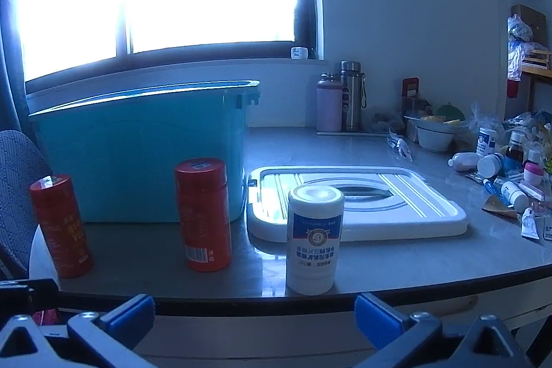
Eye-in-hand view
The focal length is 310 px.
Trimming the picture from its left side, which would disappear sooner: the red canister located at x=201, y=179 or the white ribbed plastic lid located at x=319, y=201? The red canister.
Which way should I push the red canister to get it farther from the white ribbed plastic lid: left or right, from the camera's view? Left.
What sign is the bowl located at x=434, y=141's horizontal offset from centre if leftward counts as positive, negative or positive? Negative.
